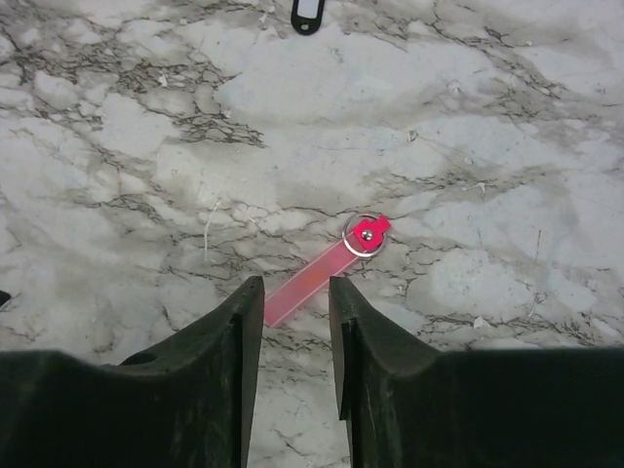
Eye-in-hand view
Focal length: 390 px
Question: What lateral offset separates the pink tag near (336, 258) from the gripper's fingertips?
1: 0.023m left
2: 0.023m right
Answer: 2: 0.023m right

Question: What's the forward offset of the pink tag near (336, 258) from the fingertips along the tool axis?
1: 0.238m
2: 0.070m
3: 0.129m
4: 0.038m
Answer: 2: 0.070m

